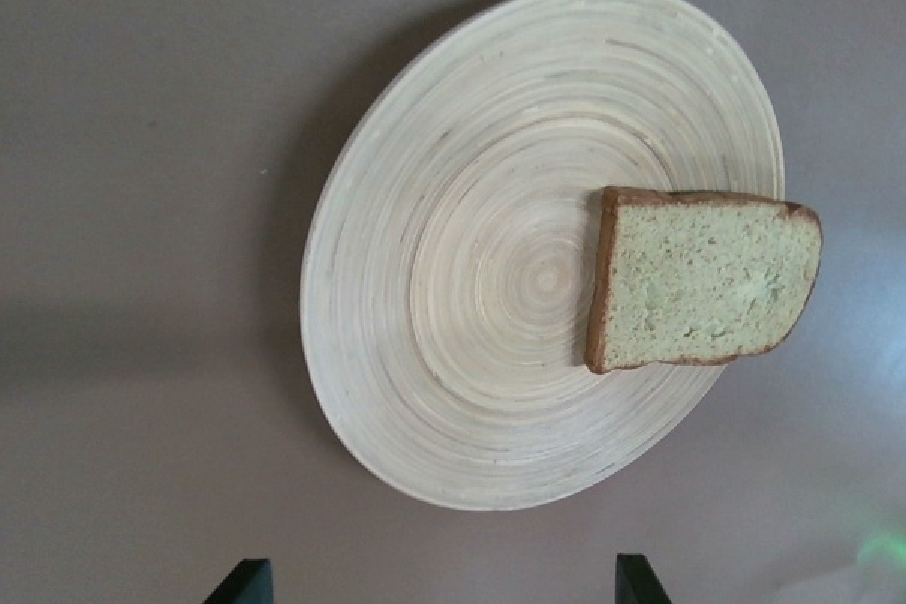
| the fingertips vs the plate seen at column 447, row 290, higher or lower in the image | Lower. |
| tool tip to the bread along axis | 19.9 cm. |
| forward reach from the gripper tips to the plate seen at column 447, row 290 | 16.5 cm. |
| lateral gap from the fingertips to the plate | Left by 1.0 cm. |
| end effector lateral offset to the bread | Right by 14.5 cm. |
